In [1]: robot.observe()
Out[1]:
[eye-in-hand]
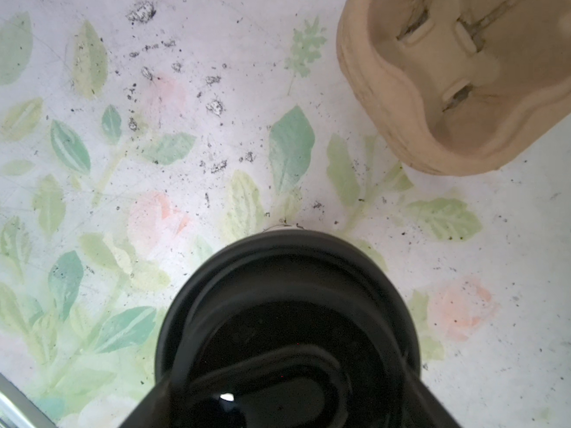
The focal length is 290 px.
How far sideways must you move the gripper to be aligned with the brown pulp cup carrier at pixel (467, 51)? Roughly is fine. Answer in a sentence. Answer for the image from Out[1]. Taken left-right from the claw, the brown pulp cup carrier at pixel (467, 51) is located 10cm right.
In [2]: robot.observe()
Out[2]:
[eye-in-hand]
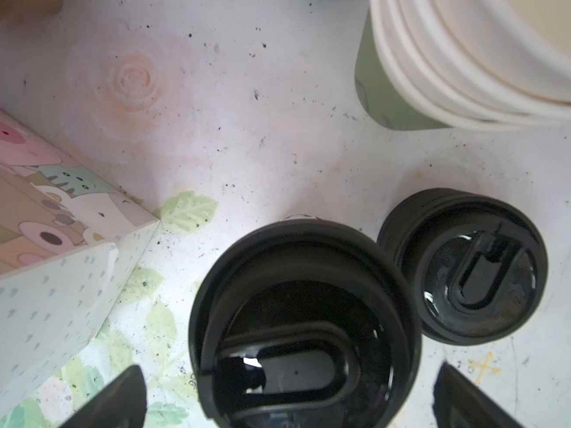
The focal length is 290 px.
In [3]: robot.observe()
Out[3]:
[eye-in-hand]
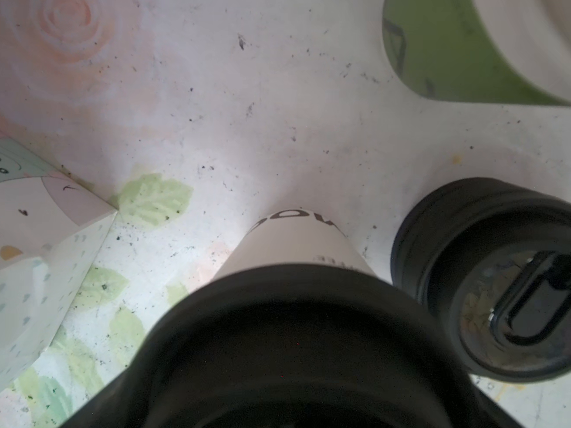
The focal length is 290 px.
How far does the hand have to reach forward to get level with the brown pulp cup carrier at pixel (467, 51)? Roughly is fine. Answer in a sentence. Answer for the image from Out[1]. The approach-axis offset between the TCP and the brown pulp cup carrier at pixel (467, 51) is 12cm.
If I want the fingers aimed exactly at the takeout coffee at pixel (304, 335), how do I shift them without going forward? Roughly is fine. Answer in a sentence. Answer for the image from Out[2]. Aligning the claw with the takeout coffee at pixel (304, 335) in the gripper frame takes 1cm right and 1cm up.
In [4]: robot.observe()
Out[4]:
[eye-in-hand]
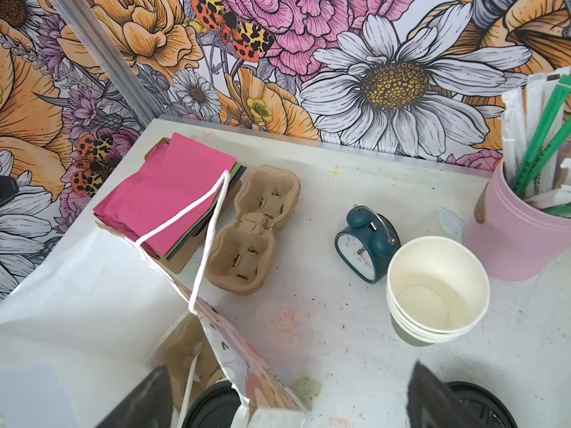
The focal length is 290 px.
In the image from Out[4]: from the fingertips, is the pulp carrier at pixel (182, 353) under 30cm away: nope
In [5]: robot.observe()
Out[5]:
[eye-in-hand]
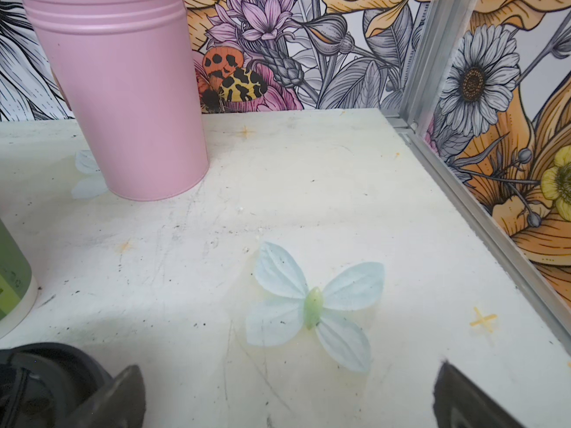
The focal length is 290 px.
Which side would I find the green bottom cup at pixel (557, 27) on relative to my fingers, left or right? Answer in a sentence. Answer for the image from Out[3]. Relative to the end effector, the green bottom cup at pixel (557, 27) falls on the right.
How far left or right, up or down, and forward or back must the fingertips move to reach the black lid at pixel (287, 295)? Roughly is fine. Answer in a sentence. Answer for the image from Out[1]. Relative to the gripper's fingertips, the black lid at pixel (287, 295) is positioned 0cm right, 3cm up and 0cm forward.
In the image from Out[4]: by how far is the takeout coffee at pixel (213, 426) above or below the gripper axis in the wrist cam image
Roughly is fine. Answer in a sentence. Viewed through the wrist-mounted camera, the takeout coffee at pixel (213, 426) is displaced vertically from the gripper's boresight by 19cm down.
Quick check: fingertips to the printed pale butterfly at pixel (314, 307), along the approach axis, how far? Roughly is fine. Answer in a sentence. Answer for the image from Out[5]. The along-axis distance from the fingertips to the printed pale butterfly at pixel (314, 307) works out to 10cm.
